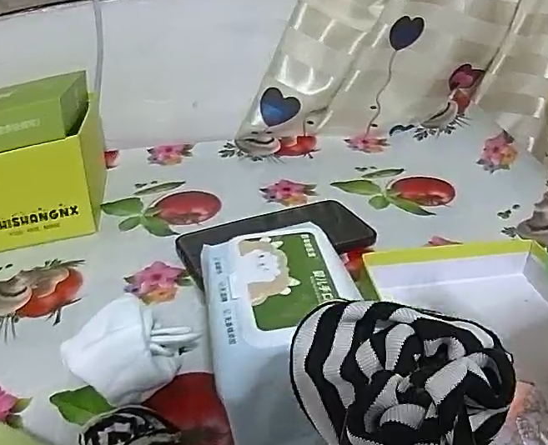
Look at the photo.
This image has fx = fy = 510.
The spot at pixel (x=46, y=266) lies at roughly 42.2 cm from the camera.
The camera sees the spot at pixel (x=501, y=155) at a depth of 52.5 cm.
Of the spot at pixel (x=450, y=267) and the spot at pixel (x=135, y=197), nearest the camera position is the spot at pixel (x=450, y=267).
